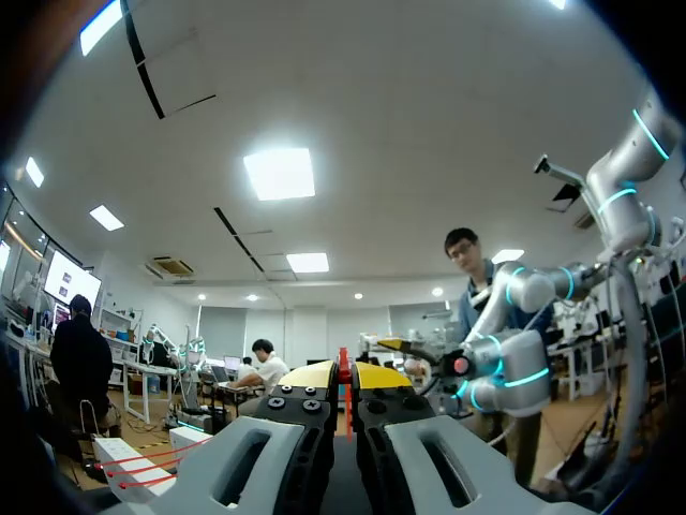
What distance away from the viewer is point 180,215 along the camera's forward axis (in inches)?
85.85

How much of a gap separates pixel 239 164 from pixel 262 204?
1.897ft

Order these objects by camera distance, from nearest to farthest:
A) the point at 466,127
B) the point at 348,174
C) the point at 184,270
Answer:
the point at 466,127 < the point at 348,174 < the point at 184,270

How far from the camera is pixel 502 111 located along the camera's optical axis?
118.7cm

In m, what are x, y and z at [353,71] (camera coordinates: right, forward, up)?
(0.033, 1.078, 1.265)

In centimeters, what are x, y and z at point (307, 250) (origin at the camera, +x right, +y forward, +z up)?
(-58.3, 320.2, 21.2)

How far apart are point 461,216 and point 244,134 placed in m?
2.548

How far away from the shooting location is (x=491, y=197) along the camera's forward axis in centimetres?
221.3

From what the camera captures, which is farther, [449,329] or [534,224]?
[534,224]

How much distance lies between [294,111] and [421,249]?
262.7 cm

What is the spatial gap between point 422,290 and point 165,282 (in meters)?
5.677

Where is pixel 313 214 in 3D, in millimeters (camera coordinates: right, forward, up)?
(-386, 2482, 575)

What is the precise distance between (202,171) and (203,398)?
4.582 m

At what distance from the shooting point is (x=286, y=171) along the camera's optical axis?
5.979 feet

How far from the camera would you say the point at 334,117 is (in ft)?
4.689

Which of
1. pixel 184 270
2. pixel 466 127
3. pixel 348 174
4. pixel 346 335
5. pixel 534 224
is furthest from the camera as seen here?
pixel 346 335

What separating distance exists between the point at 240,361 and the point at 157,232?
3.751 m

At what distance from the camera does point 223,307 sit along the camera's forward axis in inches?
216.71

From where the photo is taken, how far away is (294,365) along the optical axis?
15.762 ft

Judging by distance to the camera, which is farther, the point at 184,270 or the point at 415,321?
the point at 415,321

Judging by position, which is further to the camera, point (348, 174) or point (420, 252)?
point (420, 252)

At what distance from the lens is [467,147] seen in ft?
5.317

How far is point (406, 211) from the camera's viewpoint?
251.4 cm
